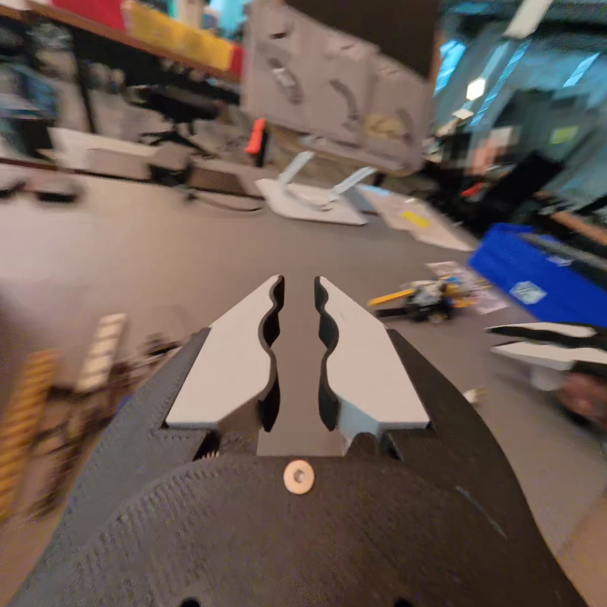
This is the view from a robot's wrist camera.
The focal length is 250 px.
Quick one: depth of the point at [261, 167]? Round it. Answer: The depth is 78 inches.
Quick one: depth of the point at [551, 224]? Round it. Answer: The depth is 110 inches.
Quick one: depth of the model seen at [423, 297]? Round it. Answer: The depth is 15 inches.
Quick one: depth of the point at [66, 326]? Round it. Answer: The depth is 8 inches.
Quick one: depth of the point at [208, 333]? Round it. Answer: The depth is 4 inches.
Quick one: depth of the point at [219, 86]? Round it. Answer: The depth is 56 inches.
